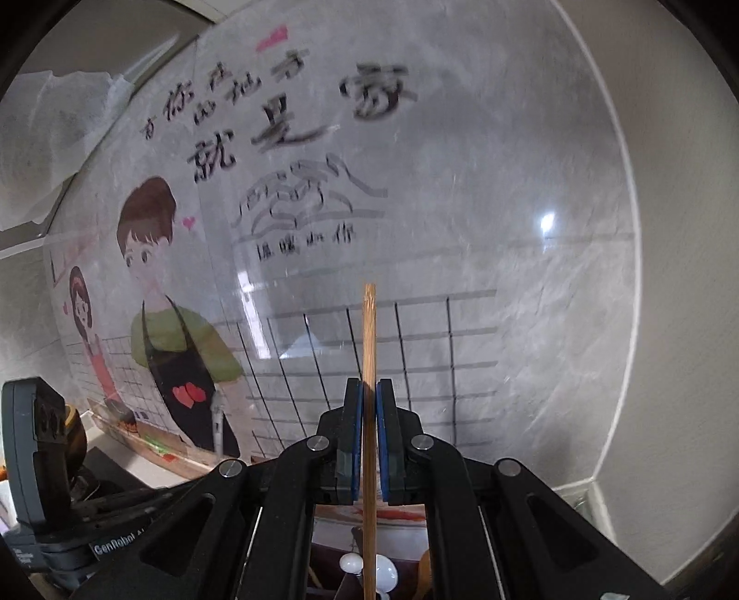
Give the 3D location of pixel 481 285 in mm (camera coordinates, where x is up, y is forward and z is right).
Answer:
(22, 205, 86)

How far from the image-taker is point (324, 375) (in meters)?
0.263

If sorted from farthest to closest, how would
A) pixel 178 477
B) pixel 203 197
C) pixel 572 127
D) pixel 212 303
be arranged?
pixel 178 477, pixel 212 303, pixel 203 197, pixel 572 127

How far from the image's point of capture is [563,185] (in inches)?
6.46

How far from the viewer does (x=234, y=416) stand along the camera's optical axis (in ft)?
1.051

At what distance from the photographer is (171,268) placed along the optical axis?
0.276 m

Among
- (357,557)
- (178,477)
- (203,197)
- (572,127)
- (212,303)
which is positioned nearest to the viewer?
(572,127)

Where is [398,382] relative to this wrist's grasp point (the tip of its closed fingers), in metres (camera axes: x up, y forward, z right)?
(-0.025, 0.118, 0.026)

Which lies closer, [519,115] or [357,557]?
[519,115]

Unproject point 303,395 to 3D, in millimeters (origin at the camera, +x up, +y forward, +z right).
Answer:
(-84, 278, -66)

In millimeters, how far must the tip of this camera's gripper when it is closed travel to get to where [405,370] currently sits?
119

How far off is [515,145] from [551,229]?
70 mm

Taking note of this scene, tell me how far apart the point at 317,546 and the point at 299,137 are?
0.380 meters

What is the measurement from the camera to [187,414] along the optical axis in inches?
13.99

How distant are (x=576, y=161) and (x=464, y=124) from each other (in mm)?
95

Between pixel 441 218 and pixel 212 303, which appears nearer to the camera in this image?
pixel 441 218

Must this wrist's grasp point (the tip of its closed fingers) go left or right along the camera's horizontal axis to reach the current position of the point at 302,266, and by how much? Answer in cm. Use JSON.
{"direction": "left", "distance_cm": 5.7}

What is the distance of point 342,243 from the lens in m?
0.221

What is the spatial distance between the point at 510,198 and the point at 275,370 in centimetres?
26.5

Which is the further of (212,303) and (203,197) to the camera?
(212,303)

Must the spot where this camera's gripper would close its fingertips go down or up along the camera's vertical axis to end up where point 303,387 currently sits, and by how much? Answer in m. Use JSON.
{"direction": "down", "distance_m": 0.038}

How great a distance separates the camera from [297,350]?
0.262 metres

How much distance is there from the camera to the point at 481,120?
0.165 metres

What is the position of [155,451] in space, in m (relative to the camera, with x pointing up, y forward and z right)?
(-0.304, 0.440, -0.470)

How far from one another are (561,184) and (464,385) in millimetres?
187

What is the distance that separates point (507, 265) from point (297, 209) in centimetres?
17.4

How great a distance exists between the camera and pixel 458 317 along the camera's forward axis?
0.217m
